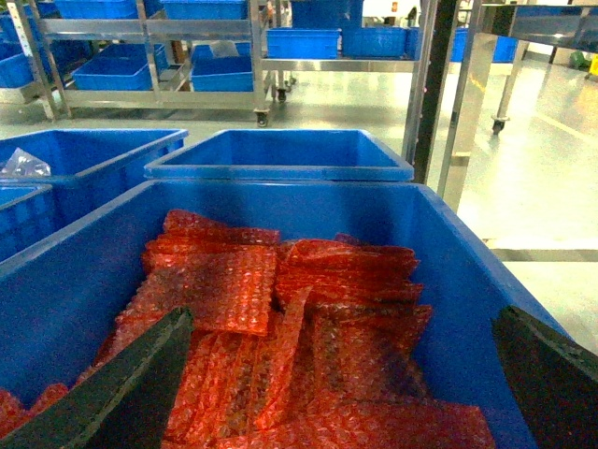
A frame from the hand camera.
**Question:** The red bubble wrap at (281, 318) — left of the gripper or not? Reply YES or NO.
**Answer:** YES.

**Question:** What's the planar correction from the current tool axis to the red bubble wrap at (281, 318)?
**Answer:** Left: 3.5 cm / down: 16.9 cm.

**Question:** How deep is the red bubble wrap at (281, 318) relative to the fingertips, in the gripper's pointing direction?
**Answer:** Approximately 17.9 cm.

